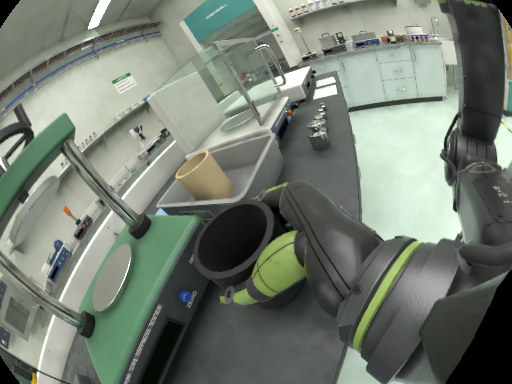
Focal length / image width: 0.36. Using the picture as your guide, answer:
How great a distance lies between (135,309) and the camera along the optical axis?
15.4 cm

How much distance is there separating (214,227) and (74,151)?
0.255 metres

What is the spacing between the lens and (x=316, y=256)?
0.254 ft

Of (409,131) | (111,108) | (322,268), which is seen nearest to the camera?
(322,268)

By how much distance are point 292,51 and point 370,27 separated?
4.642 feet

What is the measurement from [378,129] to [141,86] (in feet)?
11.723

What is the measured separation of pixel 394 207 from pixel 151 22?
461.3 centimetres

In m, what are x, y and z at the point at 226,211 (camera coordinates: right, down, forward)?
(-0.032, 0.021, 0.195)

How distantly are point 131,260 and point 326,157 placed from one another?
1.281 feet

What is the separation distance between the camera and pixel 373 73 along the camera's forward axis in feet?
5.201

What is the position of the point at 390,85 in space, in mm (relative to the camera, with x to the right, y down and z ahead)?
(1689, -1338, 1586)

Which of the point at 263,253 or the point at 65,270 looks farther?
the point at 65,270

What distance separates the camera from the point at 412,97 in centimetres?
154.4

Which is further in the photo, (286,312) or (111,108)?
(111,108)

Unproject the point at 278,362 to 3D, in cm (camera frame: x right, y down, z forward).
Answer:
(2.4, 18.0, 13.3)

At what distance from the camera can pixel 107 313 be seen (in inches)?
6.51

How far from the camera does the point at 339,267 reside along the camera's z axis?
67mm

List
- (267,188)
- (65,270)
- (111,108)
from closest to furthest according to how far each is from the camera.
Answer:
(267,188) < (65,270) < (111,108)

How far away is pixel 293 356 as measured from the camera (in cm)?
13.2

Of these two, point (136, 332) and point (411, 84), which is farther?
point (411, 84)

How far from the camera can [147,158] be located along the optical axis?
5.864 feet

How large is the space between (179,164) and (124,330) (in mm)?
735

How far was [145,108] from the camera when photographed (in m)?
2.443
